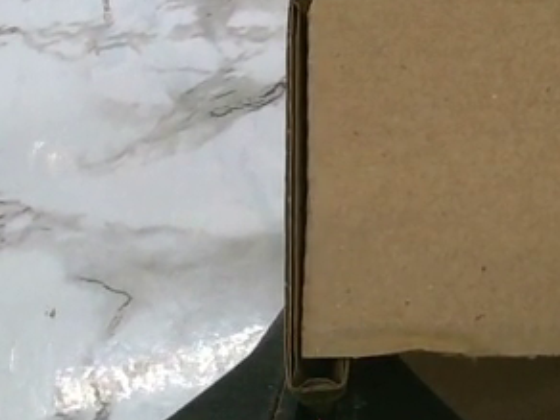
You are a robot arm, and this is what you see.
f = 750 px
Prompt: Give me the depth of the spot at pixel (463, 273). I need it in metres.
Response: About 0.083 metres.

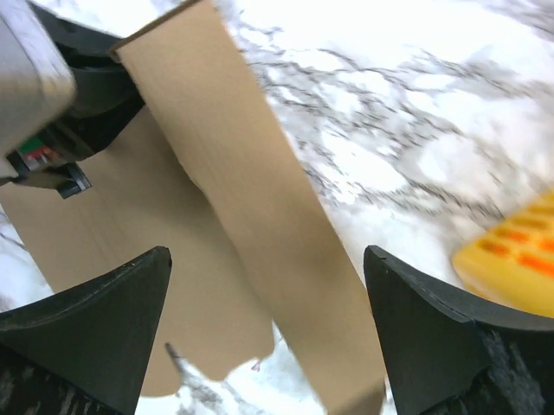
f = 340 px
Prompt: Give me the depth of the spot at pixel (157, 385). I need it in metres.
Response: About 0.277 metres.

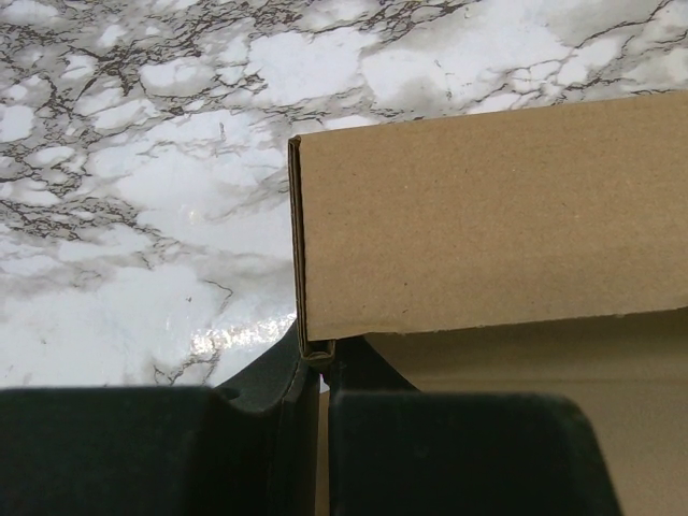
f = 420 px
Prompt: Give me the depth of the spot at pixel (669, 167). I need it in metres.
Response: About 0.092 metres.

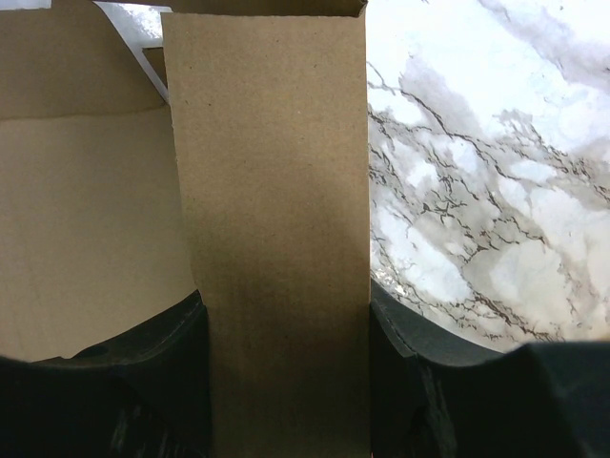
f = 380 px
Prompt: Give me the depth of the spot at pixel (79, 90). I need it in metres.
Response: About 0.163 metres.

